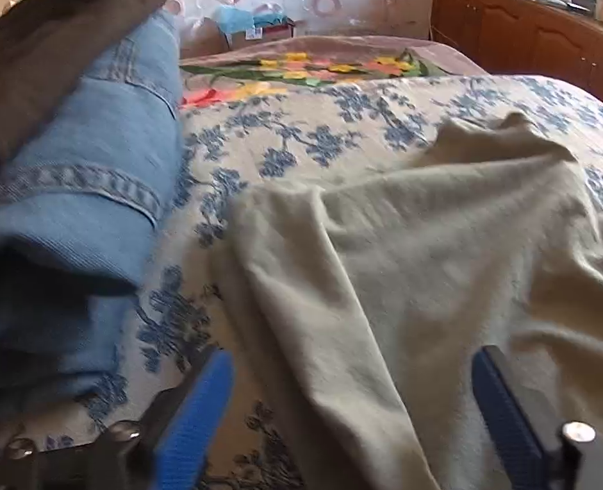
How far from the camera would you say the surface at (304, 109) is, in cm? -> Approximately 30.9 cm
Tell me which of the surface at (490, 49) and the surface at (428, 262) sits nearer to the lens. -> The surface at (428, 262)
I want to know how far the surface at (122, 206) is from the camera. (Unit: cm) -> Approximately 11.6 cm
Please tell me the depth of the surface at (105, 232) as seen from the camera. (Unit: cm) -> Approximately 10.5 cm
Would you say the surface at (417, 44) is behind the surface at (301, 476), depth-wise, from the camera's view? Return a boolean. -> True
